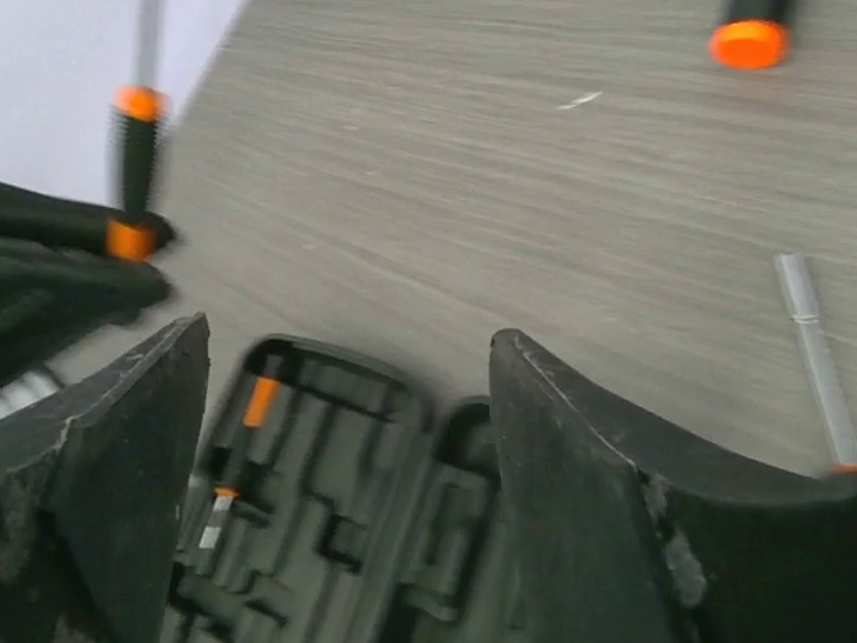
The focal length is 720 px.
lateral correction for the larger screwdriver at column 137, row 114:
left
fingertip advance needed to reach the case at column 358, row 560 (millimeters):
44
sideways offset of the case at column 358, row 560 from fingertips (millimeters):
right 2
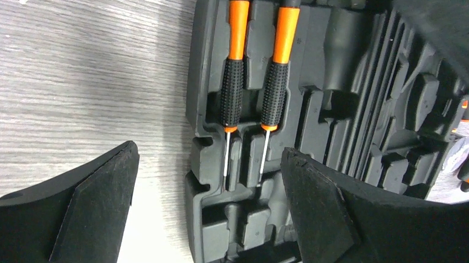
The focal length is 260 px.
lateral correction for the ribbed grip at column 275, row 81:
right
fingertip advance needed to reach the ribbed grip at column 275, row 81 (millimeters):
42
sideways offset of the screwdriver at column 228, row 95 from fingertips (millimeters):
right 12
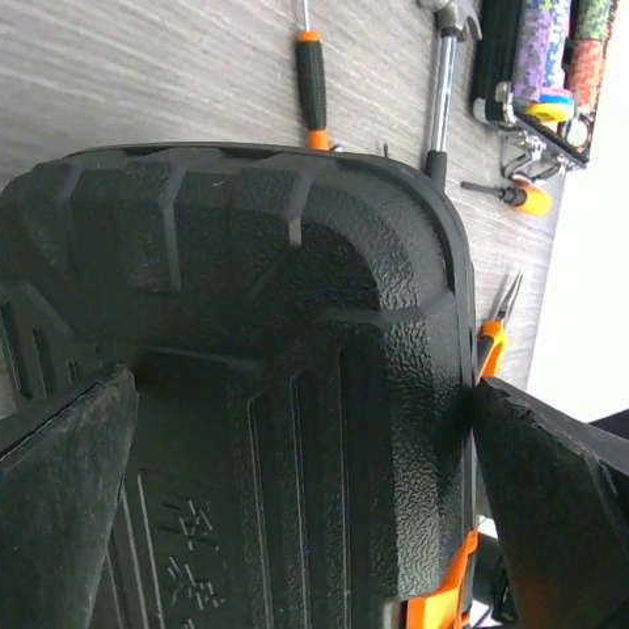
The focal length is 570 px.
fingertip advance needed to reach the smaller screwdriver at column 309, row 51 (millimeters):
195
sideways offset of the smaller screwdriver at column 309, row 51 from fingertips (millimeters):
right 1
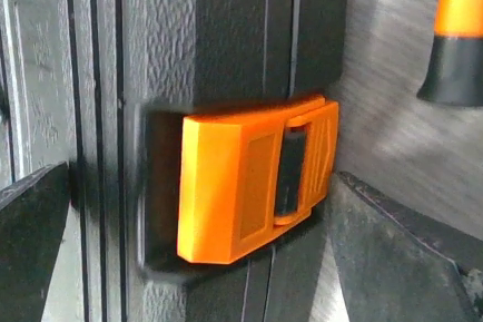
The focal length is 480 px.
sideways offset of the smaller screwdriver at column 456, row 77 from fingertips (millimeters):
right 61
